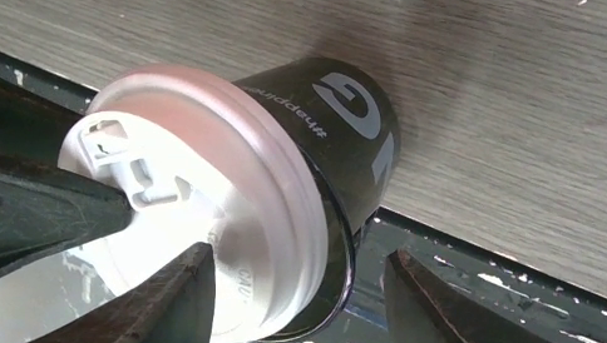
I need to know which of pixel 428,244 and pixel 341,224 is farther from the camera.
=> Pixel 428,244 is further away.
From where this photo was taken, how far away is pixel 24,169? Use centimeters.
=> I'd say 14.6 centimetres.
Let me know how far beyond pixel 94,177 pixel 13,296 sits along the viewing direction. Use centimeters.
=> About 28.5 centimetres further away.
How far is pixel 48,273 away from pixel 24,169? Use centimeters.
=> I get 29.2 centimetres.
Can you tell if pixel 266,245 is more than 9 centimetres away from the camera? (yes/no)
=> yes
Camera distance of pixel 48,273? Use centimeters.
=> Depth: 40.2 centimetres.
